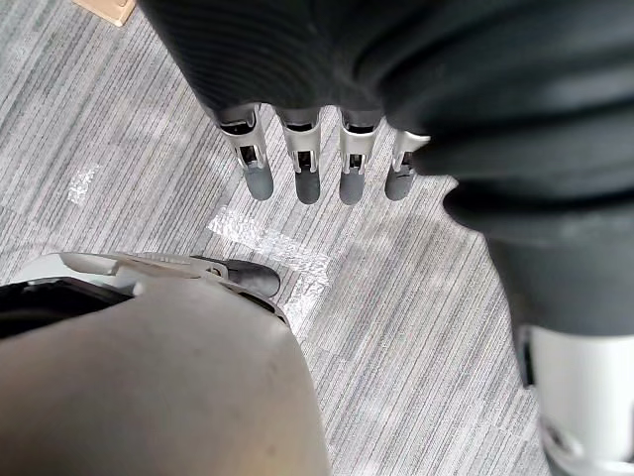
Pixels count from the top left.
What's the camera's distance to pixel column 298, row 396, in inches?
5.8
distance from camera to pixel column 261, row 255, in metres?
0.586
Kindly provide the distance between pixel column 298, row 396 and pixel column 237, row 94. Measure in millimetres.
132
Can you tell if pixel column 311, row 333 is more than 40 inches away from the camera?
No
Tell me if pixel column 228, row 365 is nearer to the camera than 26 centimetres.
Yes
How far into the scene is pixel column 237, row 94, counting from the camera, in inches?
3.3
